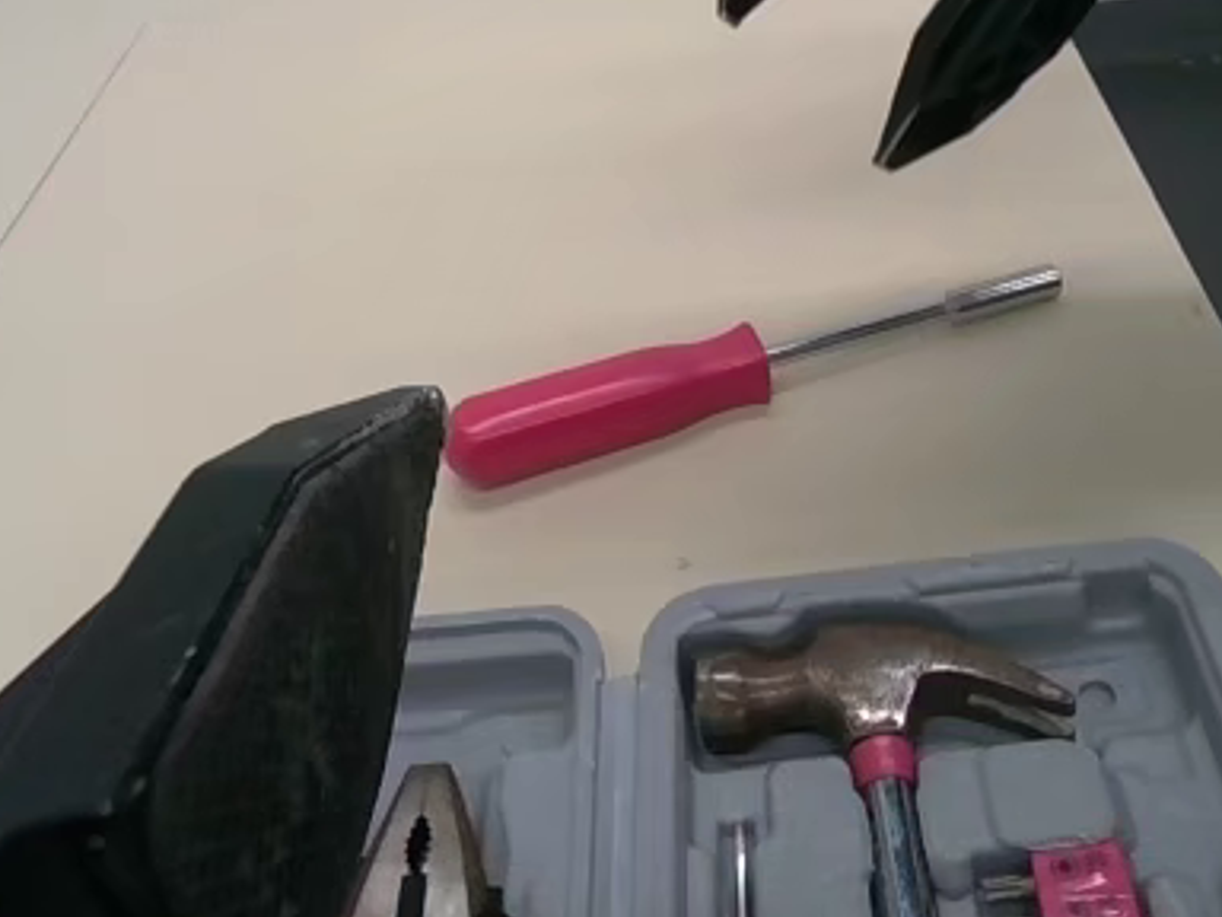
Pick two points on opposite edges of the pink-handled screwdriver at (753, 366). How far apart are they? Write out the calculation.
True size ≈ 2.1 cm
Edges: (742, 325), (763, 401)
Size in pixels = sqrt((763 - 742)^2 + (401 - 325)^2) = 79 px
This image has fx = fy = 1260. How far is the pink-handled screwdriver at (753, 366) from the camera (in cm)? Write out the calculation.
Distance from the camera = focal length * true size / size in pixels = 1260 * 2.1 / 79 = 33.5 cm
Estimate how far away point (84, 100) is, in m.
0.512
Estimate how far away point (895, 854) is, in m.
0.220
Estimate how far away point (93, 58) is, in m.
0.540
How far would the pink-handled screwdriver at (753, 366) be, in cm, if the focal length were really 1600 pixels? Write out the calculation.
Distance from the camera = focal length * true size / size in pixels = 1600 * 2.1 / 79 = 42.5 cm
